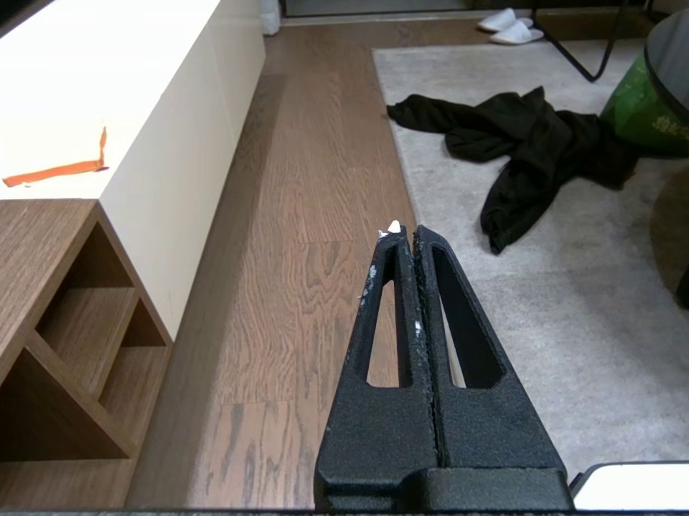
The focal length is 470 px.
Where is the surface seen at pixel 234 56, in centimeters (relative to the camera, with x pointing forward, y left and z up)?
(111.4, 25.6, 46.8)

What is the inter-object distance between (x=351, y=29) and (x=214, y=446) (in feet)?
5.935

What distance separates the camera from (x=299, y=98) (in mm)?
1565

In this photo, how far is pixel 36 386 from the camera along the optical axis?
471 mm

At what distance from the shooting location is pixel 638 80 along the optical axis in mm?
1181

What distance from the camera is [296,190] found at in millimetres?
1206

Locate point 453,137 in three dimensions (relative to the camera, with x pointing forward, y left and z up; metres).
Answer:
(1.277, -0.296, 0.328)

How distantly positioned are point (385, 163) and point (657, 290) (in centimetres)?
71.3

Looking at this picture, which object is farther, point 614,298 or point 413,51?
point 413,51

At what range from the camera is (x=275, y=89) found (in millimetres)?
1623

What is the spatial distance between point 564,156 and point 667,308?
0.461 metres

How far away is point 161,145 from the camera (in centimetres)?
69.7

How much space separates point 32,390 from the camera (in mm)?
477

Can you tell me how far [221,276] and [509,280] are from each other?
0.598 meters

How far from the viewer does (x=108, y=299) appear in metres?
0.599

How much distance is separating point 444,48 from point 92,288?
5.461 ft

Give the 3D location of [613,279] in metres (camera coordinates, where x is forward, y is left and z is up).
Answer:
(0.937, -0.553, -0.045)

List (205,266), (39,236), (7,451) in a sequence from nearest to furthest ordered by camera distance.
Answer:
(39,236) < (7,451) < (205,266)

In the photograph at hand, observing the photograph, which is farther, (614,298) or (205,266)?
(205,266)

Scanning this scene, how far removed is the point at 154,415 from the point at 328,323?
331mm

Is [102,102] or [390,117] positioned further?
[390,117]

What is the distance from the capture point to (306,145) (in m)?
1.351

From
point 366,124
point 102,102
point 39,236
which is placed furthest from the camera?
point 366,124
